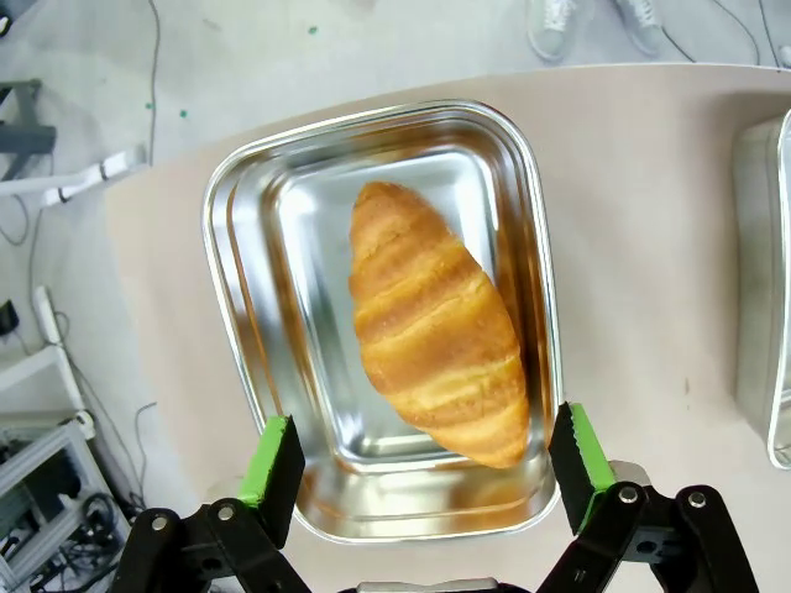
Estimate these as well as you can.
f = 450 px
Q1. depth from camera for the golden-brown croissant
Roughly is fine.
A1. I'd say 17 centimeters.

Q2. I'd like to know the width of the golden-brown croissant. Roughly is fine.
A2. My estimate is 6 centimeters.

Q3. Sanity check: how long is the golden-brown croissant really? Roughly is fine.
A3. around 12 centimeters

